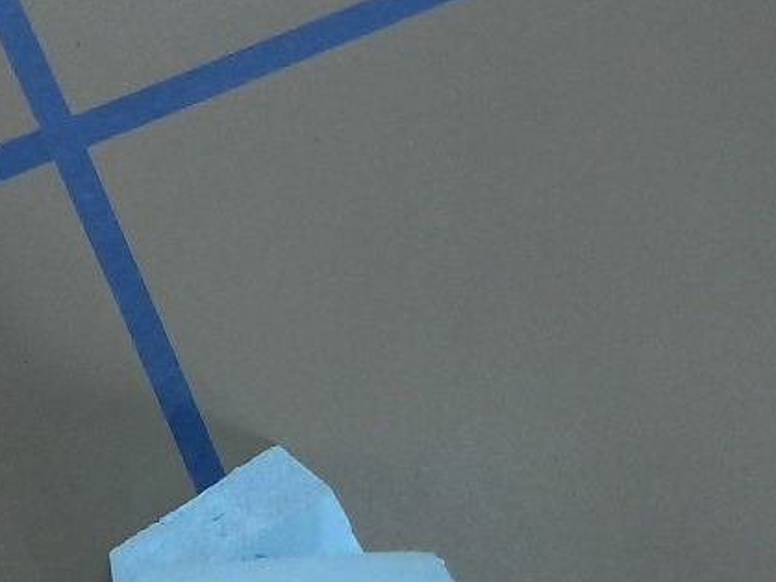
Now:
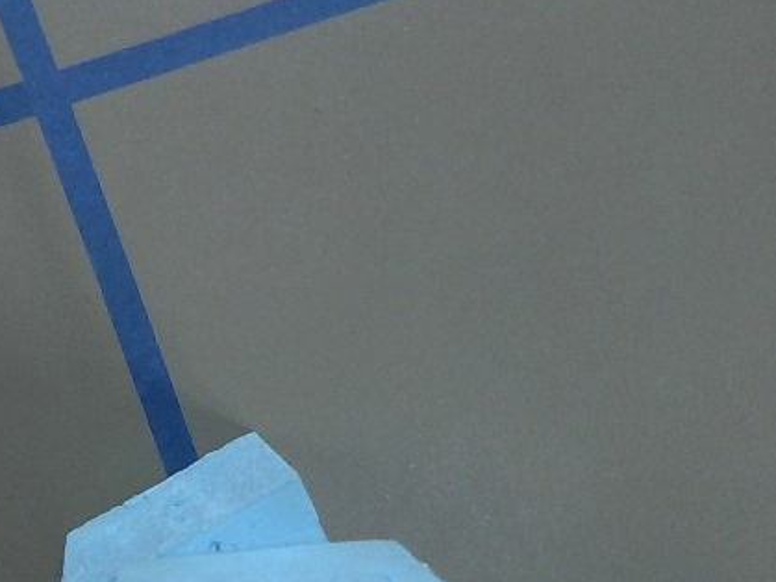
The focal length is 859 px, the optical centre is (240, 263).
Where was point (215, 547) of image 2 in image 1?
[255, 559]
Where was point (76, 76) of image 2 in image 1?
[90, 121]
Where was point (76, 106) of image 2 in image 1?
[92, 149]
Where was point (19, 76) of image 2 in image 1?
[36, 125]
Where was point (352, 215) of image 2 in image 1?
[355, 236]
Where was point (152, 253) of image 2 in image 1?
[171, 283]
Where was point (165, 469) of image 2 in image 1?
[195, 485]
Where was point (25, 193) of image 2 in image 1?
[47, 234]
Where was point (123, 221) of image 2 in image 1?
[141, 255]
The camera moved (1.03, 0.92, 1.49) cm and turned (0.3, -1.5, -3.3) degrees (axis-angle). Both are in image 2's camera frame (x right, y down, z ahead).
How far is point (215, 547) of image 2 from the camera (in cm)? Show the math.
Same point in image 1: (255, 559)
Lens distortion: small
With the camera's turn undone = (255, 559) rotated by (-0.3, 1.5, 3.3) degrees = (260, 565)
Shift in x = 260 − 215 = 45 px
Pixels from centre = 260 − 240 = 20 px
Depth = (focal length × move right − pixels from centre × move ahead) / shift = (859 × 1.03 − 20 × 1.49) / 45 = (884.77 − 29.8) / 45 = 854.97 / 45 = 19.0 cm
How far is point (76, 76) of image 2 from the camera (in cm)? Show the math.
Same point in image 1: (90, 121)
Lens distortion: small
With the camera's turn undone = (90, 121) rotated by (-0.3, 1.5, 3.3) degrees = (121, 118)
Shift in x = 121 − 76 = 45 px
Pixels from centre = 121 − 240 = -119 px
Depth = (focal length × move right − pixels from centre × move ahead) / shift = (859 × 1.03 − (-119) × 1.49) / 45 = (884.77 − (-177.31)) / 45 = 1062.08 / 45 = 23.6 cm
